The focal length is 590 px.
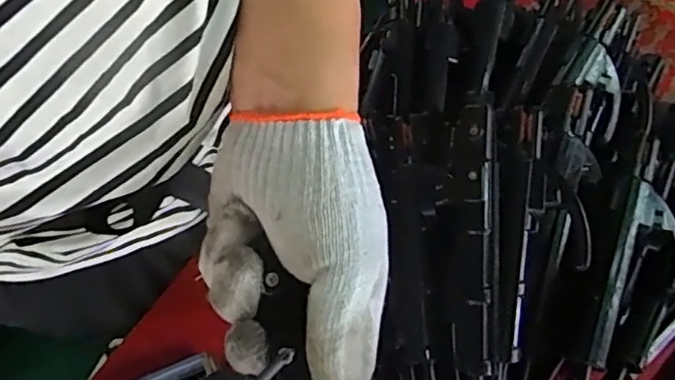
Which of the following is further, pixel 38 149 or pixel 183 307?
pixel 183 307

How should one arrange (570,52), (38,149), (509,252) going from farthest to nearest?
(570,52) > (509,252) > (38,149)

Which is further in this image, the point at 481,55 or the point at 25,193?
the point at 481,55

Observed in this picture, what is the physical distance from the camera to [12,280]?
420 mm

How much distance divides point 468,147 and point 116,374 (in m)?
0.373

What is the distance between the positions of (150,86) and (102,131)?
0.030m

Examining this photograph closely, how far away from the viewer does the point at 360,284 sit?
260 mm

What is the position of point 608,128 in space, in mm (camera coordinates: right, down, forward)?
(250, -57, 535)

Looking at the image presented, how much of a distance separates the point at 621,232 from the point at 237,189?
1.123 ft

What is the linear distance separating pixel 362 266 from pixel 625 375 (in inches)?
13.41

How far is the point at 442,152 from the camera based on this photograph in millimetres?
547

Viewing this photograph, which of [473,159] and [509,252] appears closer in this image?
[509,252]

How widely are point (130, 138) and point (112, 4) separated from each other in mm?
64

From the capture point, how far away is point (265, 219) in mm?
271

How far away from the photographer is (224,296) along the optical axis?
0.899ft

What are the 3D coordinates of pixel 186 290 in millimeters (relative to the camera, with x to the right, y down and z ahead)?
(-143, 95, 566)

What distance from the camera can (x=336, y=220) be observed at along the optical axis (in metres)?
0.258

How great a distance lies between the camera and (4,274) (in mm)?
410

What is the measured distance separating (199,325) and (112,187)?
0.291m

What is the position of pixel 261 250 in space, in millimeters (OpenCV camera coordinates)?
(-35, 28, 278)

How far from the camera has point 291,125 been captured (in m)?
0.271

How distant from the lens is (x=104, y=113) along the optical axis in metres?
0.270

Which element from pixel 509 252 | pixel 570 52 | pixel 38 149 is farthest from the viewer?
pixel 570 52
